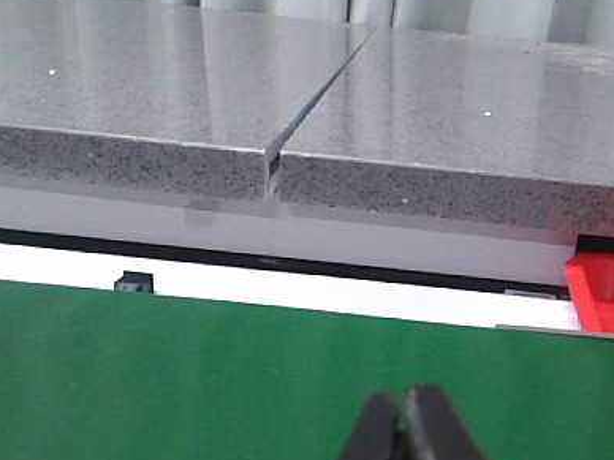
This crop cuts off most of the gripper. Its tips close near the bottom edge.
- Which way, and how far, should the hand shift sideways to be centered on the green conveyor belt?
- The arm's lateral step to align the jaws with the green conveyor belt is 4.2 inches left.
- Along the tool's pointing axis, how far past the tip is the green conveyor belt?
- Along where the gripper points, the separation between its tips and the green conveyor belt is 6.7 inches.
